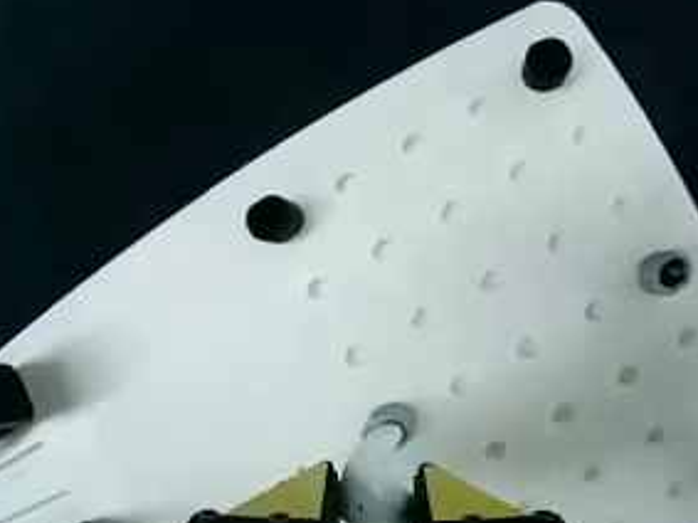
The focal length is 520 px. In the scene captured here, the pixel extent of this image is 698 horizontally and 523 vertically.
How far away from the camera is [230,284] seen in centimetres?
14.1

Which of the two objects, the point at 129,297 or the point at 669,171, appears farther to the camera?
the point at 129,297

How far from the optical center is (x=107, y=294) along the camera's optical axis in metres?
0.150

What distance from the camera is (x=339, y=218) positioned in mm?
135

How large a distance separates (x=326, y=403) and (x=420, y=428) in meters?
0.026

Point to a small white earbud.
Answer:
[381,474]

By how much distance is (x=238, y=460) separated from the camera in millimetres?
141

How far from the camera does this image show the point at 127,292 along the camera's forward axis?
0.487 feet

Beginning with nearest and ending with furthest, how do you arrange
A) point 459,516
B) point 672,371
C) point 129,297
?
point 459,516
point 672,371
point 129,297

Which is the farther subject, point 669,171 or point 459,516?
point 669,171

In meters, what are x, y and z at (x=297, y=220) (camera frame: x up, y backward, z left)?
(0.010, -0.132, 0.013)

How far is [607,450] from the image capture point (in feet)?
0.394

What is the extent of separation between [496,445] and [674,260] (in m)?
0.066

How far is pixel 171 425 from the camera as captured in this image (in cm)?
14.5

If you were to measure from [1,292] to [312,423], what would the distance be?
13.5cm

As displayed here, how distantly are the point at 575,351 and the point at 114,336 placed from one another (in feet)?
0.438

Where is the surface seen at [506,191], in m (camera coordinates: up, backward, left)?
(0.018, -0.126, -0.040)

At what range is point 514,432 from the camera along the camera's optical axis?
0.411 ft
